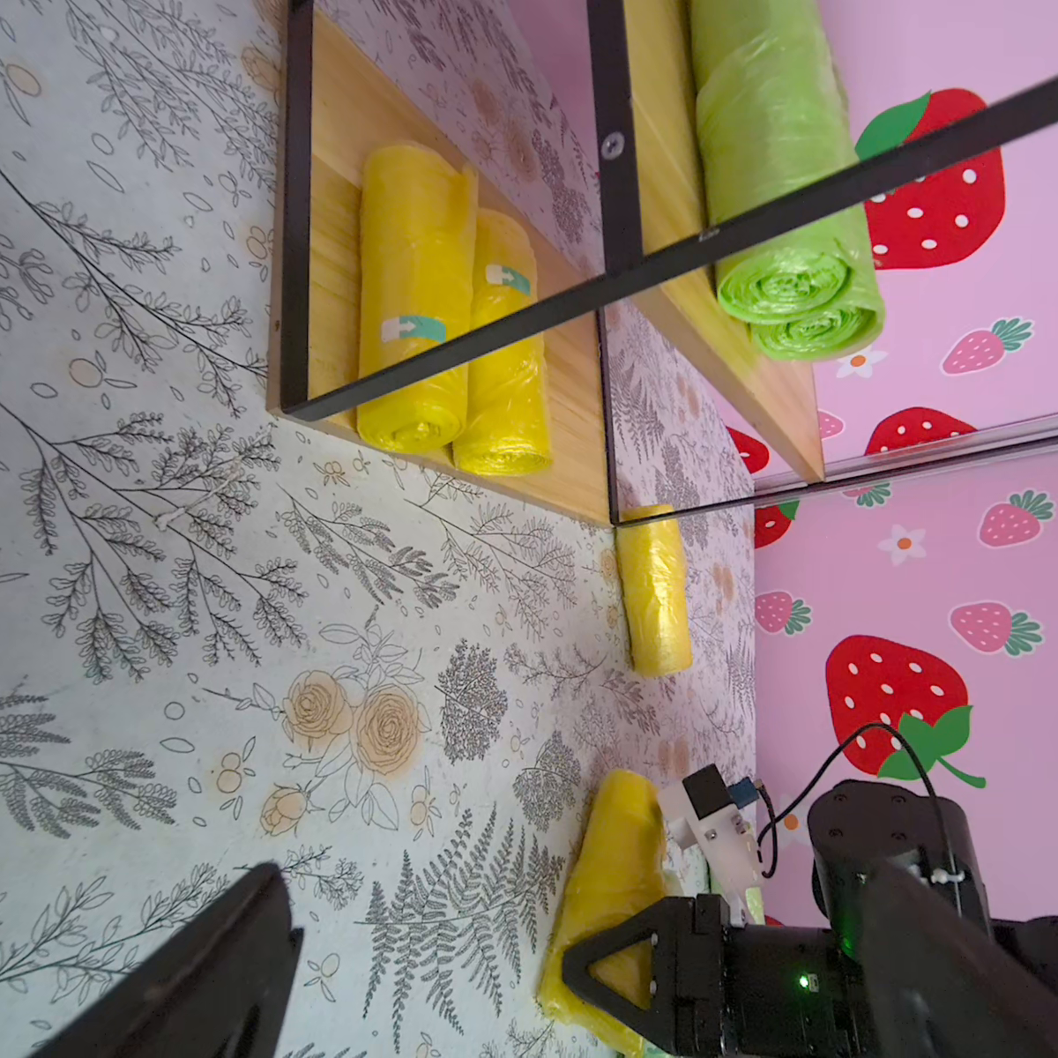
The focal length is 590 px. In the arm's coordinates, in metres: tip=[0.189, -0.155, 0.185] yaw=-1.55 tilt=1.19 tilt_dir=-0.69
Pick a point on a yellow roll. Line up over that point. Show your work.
Yellow roll: pixel (608, 880)
Spot straight below the gripper: (101, 823)
Gap right in the picture: about 0.266 m
Gap up in the picture: about -0.052 m
Picture right, in the arm's axes = (cos(yaw), sin(yaw)) = (cos(-1.55), sin(-1.55)) = (0.021, -1.000)
Picture up, in the arm's axes = (-sin(yaw), cos(yaw)) = (1.000, 0.021)
Move = gap right * picture right + gap up * picture up = 0.266 * (0.021, -1.000) + (-0.052) * (1.000, 0.021) = (-0.046, -0.267) m
Goal = tip + move = (0.189, -0.155) + (-0.046, -0.267) = (0.143, -0.422) m
Length of the move = sqrt((-0.046)^2 + (-0.267)^2) = 0.271 m
Already lined up (within 0.02 m)? 0.271 >= 0.02, so no
